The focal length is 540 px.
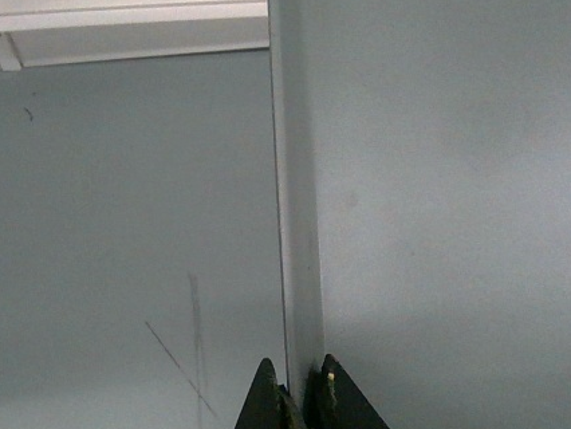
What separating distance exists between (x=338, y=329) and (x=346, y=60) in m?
0.059

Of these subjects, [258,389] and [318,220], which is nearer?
[258,389]

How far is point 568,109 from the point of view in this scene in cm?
12.4

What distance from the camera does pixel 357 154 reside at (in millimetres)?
119

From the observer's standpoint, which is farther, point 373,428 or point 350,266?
point 350,266

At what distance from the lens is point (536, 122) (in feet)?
0.401

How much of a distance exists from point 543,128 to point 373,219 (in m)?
0.042

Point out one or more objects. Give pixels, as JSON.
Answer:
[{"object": "grey floor", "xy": [47, 260]}]

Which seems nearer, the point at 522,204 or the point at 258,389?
the point at 258,389

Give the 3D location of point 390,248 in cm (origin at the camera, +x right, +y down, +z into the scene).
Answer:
(2.2, 0.7, 11.4)

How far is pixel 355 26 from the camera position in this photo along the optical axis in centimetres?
12.7

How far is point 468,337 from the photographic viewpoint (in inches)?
4.32

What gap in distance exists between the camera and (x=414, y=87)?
0.122 meters

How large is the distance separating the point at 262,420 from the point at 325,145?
6.2 cm

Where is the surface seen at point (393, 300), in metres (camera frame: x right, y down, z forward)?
(0.022, 0.018, 0.111)

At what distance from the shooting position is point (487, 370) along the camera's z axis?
108 millimetres

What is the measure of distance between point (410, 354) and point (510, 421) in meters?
0.023

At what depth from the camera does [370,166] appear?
11.8 centimetres
